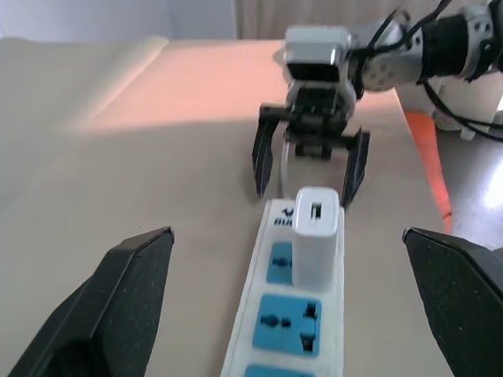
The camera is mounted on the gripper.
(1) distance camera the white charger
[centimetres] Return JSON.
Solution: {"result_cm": 18.7}
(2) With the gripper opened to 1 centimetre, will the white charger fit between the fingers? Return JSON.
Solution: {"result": false}
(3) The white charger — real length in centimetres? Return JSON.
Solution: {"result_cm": 5.8}
